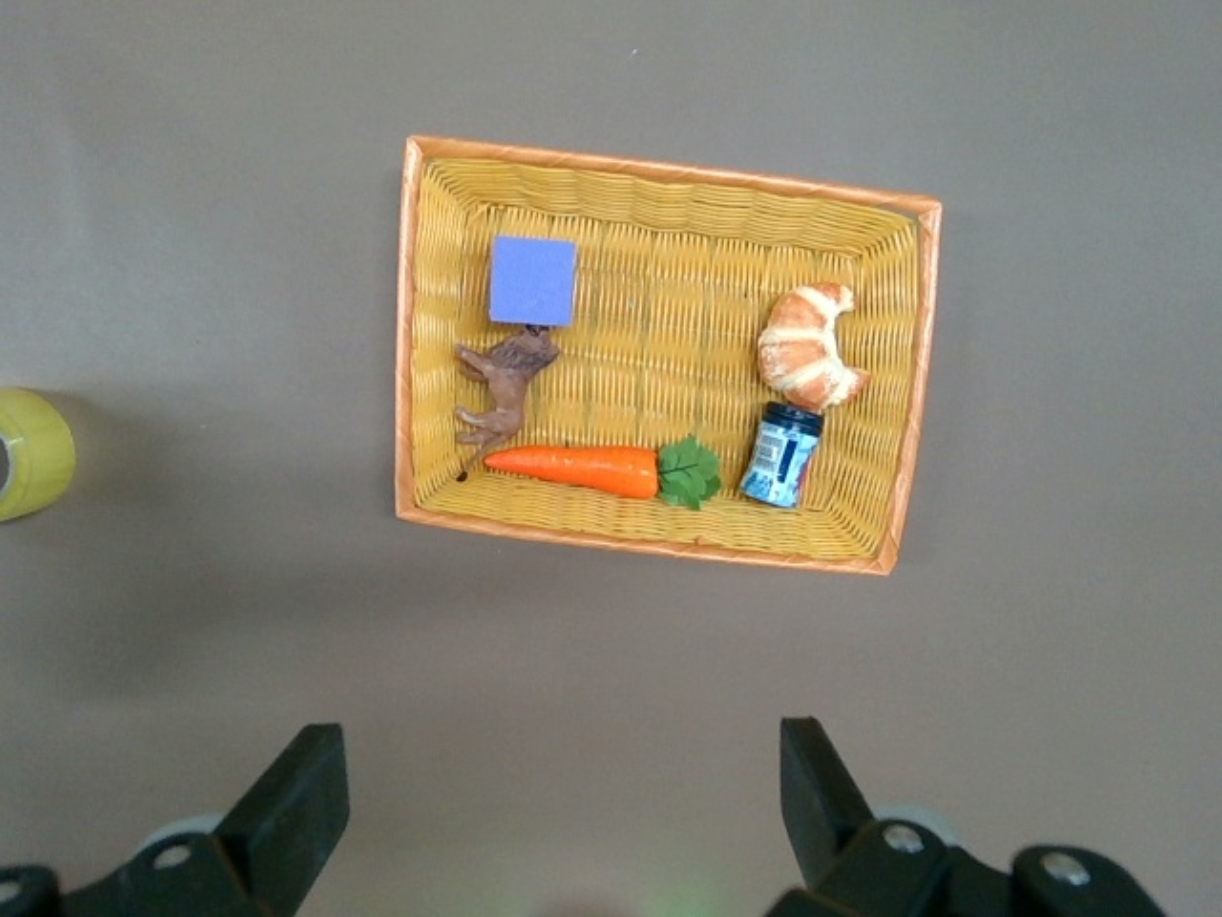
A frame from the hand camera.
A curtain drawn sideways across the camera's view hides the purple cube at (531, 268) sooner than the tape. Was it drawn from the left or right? right
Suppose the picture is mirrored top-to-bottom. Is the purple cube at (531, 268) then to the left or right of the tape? right
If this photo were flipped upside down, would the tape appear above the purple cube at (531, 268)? yes
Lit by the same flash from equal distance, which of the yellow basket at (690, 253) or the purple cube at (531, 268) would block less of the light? the purple cube
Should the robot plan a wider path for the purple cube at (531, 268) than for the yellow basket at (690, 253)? no
